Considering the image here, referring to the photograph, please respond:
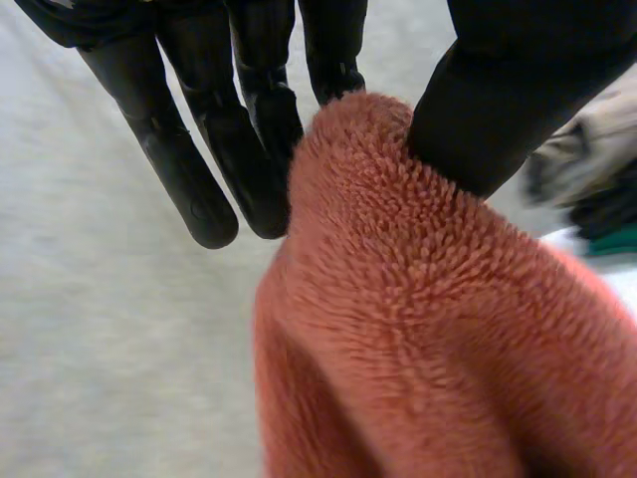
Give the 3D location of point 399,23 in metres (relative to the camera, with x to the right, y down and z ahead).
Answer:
(0.182, -0.498, 0.882)

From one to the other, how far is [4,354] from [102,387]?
0.124m

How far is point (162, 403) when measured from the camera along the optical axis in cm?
53.5

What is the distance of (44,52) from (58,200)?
0.248m

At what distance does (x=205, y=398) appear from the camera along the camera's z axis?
0.554 m

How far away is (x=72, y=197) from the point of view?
1.858 ft

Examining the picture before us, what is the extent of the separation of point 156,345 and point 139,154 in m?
0.296

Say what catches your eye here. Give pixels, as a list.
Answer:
- cloth (428, 330)

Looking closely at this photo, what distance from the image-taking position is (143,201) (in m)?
0.598

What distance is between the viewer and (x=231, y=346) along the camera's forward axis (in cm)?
58.4

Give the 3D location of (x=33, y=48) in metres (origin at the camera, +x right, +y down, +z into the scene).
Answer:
(-0.445, -0.302, 0.603)

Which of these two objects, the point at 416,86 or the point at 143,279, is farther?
the point at 416,86

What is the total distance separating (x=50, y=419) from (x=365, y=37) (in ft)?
2.851

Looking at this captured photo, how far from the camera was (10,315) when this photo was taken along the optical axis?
50.5 cm

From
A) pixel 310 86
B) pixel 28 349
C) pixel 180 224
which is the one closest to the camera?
pixel 28 349

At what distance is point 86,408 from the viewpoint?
505mm

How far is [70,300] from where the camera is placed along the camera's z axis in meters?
0.532

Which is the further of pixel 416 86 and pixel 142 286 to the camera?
pixel 416 86
